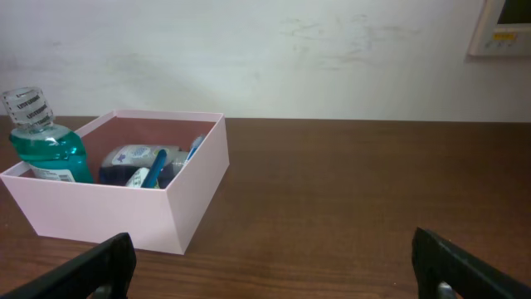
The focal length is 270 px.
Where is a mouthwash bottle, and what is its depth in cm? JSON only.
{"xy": [48, 145], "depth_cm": 26.4}
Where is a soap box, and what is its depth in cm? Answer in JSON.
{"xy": [75, 211], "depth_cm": 28.7}
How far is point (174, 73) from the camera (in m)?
0.598
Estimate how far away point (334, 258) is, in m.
0.289
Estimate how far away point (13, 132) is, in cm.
26.9
